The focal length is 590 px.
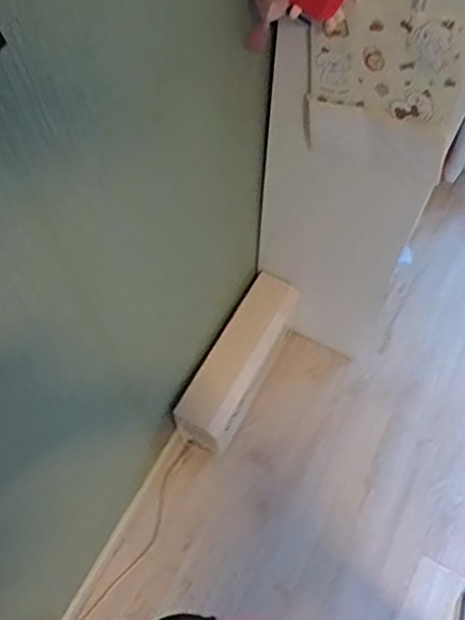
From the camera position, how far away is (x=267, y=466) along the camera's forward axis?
134.4cm

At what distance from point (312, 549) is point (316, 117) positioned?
0.892 meters

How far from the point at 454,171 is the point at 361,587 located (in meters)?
1.103

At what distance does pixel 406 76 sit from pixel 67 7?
474 millimetres

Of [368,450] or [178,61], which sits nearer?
[178,61]

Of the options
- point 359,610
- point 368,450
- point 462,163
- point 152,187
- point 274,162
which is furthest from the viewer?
point 462,163

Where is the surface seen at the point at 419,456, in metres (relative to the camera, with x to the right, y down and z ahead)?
(0.436, 0.340, 1.367)

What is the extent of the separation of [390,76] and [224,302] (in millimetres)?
581

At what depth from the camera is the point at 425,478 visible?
134.1 cm

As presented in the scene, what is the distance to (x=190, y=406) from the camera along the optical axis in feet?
3.876

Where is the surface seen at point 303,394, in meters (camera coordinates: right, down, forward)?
(0.173, 0.205, 1.420)

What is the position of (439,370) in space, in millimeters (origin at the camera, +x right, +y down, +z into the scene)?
(519, 152, 1469)

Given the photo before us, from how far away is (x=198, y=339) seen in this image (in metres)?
1.193

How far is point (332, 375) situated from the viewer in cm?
143.9

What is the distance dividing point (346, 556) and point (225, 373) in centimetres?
47.4

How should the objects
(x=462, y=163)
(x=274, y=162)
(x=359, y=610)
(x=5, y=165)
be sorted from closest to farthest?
(x=5, y=165), (x=274, y=162), (x=359, y=610), (x=462, y=163)

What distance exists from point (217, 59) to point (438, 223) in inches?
44.11

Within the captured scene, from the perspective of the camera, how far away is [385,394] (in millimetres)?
1432

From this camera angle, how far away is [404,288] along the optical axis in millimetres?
1585

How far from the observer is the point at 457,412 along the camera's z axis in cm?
141.5

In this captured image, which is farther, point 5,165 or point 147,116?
point 147,116

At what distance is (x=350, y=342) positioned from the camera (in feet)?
4.738

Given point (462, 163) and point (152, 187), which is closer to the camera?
point (152, 187)
